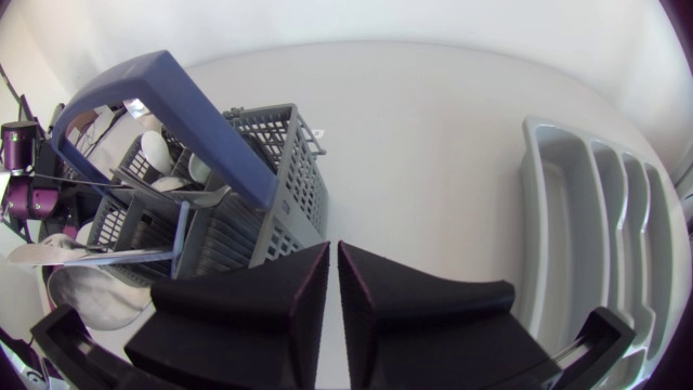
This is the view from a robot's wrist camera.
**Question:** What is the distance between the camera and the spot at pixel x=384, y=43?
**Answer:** ~16.5 inches

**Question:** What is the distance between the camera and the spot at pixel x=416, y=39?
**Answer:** ~16.2 inches

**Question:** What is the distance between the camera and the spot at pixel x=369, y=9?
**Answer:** ~15.2 inches

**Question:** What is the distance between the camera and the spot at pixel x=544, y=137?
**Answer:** ~7.3 inches

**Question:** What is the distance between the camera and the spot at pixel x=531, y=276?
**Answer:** ~6.1 inches

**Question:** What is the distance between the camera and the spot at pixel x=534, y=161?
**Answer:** ~6.5 inches

